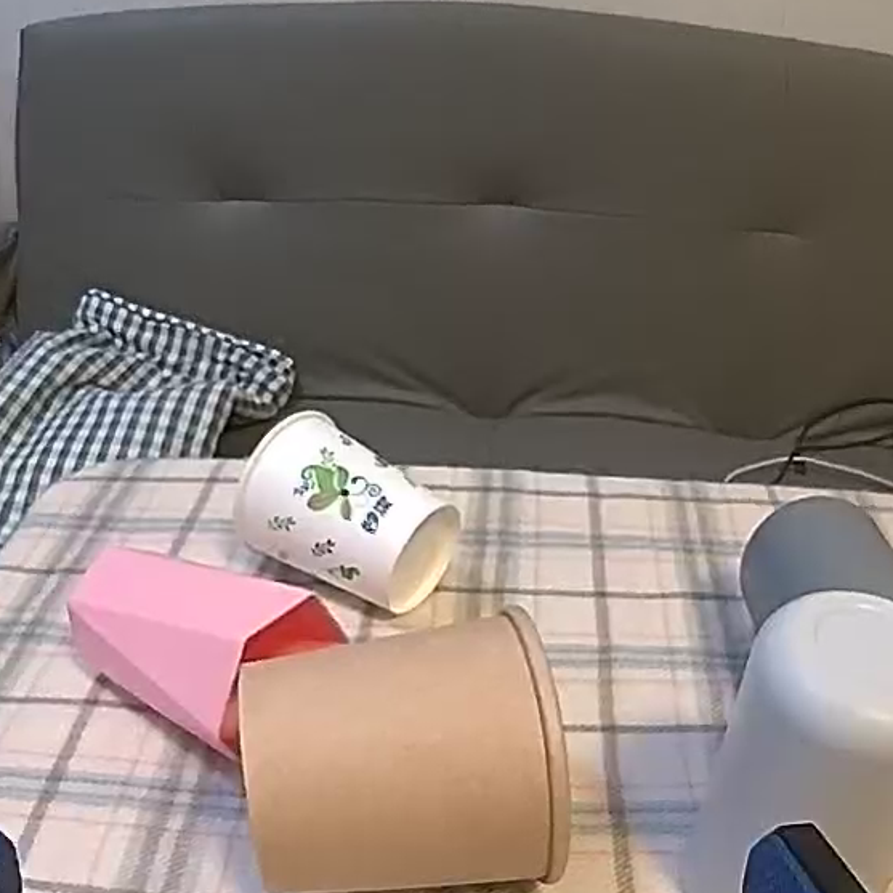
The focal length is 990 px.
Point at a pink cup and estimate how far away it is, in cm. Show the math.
Position in the image: (185, 643)
Edge pixels: (145, 708), (238, 571)
Apparent size = √((238 - 145)² + (708 - 571)²) = 166 px
Real size ≈ 6.0 cm
Distance from the camera = focal length · real size / apparent size = 990 · 6.0 / 166 = 35.8 cm
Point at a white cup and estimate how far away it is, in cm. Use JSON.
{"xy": [840, 747], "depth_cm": 23.4}
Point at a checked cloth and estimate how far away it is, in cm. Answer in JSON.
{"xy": [80, 425], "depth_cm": 90.9}
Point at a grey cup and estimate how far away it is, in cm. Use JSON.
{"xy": [818, 547], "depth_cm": 36.8}
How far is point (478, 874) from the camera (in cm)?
27.4
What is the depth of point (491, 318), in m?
1.046
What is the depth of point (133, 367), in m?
1.031
